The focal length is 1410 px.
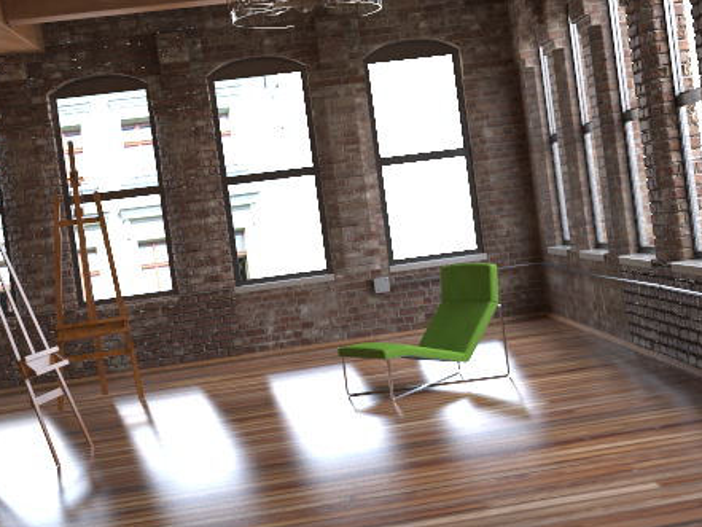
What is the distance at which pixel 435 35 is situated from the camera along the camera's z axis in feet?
44.6

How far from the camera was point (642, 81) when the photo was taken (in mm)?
8934

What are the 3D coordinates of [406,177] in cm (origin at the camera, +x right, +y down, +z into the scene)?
(55, -84, 1384)

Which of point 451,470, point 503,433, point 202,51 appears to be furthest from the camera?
point 202,51

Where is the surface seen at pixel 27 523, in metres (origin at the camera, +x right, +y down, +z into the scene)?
(-1.52, 1.23, 6.96)

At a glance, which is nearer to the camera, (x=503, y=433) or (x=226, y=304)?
(x=503, y=433)

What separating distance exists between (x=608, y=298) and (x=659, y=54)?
2647 mm

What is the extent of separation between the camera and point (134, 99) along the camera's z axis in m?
13.7

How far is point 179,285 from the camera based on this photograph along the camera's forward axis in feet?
44.9

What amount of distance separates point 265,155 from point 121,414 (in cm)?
391

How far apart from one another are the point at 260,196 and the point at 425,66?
2.06 meters

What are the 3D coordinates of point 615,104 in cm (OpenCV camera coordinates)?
(194, -117, 1023)

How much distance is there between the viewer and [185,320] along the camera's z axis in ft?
44.7

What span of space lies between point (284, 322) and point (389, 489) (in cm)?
730

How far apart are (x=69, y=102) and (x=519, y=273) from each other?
459 cm

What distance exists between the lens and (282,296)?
13669mm

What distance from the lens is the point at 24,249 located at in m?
13.6

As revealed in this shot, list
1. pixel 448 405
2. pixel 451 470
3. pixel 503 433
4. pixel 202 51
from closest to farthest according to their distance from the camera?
pixel 451 470, pixel 503 433, pixel 448 405, pixel 202 51

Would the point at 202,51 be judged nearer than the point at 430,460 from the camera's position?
No

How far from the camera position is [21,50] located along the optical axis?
13090 mm

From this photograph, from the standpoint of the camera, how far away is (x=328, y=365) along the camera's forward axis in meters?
12.0

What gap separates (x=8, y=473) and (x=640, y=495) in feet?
14.4
